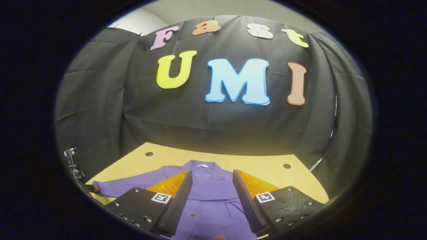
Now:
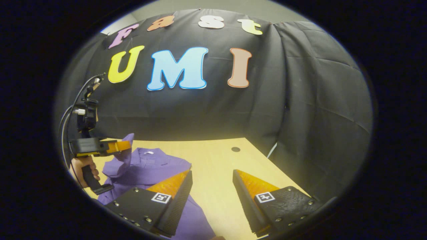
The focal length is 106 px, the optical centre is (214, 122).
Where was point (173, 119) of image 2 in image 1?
[232, 133]
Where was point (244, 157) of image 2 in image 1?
[294, 173]
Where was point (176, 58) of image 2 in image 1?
[236, 68]
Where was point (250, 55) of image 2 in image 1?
[305, 70]
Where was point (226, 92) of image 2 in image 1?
[285, 109]
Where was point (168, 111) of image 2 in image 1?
[228, 124]
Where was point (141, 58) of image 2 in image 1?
[195, 64]
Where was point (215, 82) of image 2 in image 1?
[276, 98]
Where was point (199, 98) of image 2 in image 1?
[260, 114]
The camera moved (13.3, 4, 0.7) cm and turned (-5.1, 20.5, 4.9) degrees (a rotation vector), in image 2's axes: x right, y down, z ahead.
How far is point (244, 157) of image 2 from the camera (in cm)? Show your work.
In image 1: (294, 173)
Lens distortion: too large to triangulate
Estimated depth ≈ 53.1 cm
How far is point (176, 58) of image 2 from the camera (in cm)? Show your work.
In image 1: (236, 68)
Lens distortion: too large to triangulate
Estimated depth ≈ 49.6 cm
